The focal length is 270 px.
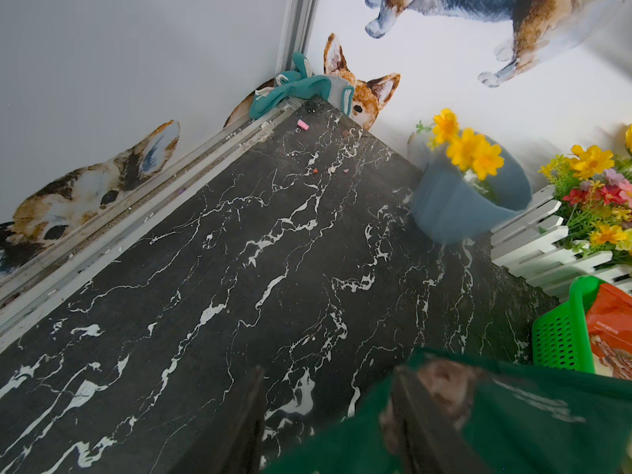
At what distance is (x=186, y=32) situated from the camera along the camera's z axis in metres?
0.300

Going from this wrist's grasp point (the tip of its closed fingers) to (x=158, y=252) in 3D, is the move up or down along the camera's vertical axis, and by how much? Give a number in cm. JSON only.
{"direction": "up", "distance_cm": 3.3}

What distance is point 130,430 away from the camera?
235 mm

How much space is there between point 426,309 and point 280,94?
415 mm

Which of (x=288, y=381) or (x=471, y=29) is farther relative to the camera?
(x=471, y=29)

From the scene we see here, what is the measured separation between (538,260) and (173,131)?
56.8 cm

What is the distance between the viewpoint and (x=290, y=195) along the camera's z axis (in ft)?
1.271

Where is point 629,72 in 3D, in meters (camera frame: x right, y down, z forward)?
(0.389, -0.191, 0.298)

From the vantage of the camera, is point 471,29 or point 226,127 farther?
point 226,127

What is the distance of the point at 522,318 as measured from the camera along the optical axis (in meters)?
0.404

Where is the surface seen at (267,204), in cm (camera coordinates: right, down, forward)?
(-6.6, -4.3, 37.0)

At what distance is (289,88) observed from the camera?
0.471 meters

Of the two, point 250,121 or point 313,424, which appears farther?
point 250,121

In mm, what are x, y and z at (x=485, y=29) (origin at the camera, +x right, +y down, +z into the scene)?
(234, -268, 345)

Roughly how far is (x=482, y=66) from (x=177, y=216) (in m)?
0.465

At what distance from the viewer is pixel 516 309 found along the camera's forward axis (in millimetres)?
409

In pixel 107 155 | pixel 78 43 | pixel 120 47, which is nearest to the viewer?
pixel 78 43

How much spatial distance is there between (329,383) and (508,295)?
334 millimetres

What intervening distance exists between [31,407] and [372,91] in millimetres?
563

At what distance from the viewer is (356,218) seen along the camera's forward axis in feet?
1.324

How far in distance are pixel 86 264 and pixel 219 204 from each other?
0.475 feet

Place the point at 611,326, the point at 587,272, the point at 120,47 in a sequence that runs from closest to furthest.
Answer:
the point at 120,47 < the point at 611,326 < the point at 587,272

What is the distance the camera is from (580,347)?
29.0cm

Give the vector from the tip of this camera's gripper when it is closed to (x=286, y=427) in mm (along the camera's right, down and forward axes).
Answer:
(-34, 123, 167)

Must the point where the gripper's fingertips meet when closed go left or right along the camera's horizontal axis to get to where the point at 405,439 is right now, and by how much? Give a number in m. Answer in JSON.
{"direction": "right", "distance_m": 0.021}

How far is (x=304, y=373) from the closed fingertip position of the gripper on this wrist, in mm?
212

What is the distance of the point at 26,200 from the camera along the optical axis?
266mm
